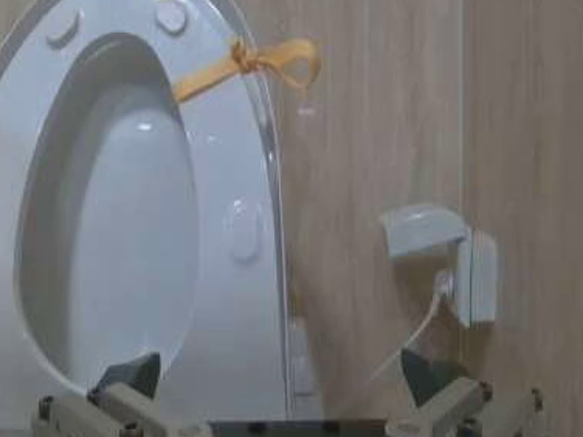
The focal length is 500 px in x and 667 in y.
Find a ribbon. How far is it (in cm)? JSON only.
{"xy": [278, 58], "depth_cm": 53.9}
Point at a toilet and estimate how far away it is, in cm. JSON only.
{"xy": [115, 236], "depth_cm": 60.6}
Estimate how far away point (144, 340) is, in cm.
59.2
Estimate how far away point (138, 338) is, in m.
0.593
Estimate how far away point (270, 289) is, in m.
0.500
